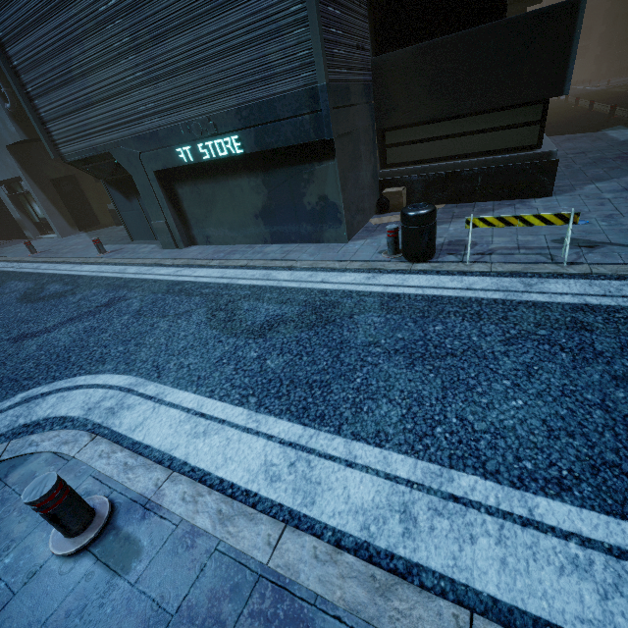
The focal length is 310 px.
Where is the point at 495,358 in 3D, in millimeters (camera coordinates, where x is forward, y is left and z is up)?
(3416, -1970, -486)

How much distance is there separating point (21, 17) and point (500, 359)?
12.5 m

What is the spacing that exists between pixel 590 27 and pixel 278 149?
9648cm

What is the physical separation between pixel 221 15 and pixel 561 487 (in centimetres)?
814

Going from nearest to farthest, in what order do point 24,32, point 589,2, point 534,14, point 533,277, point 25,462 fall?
point 25,462, point 533,277, point 534,14, point 24,32, point 589,2

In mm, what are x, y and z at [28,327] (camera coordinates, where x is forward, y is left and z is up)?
(6598, 5989, -278)

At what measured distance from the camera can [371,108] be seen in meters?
7.77

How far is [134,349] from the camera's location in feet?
16.4

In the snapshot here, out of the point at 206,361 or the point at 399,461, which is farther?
the point at 206,361

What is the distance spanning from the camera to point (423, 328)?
4.10m

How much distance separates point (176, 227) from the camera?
909 centimetres

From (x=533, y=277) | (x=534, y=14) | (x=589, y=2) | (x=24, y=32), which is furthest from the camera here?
(x=589, y=2)

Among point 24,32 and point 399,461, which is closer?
point 399,461

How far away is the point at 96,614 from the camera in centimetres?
211

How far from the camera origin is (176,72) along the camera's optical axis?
655 cm

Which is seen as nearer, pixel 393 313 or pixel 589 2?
pixel 393 313

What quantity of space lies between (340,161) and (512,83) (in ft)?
13.2

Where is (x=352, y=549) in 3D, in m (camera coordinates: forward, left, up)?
(2.18, -0.27, -1.64)

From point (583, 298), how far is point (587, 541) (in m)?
3.12

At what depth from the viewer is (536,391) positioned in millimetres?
2971

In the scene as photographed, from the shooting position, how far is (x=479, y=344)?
3645mm

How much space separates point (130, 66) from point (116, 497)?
336 inches

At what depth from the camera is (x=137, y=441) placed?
3.40 metres
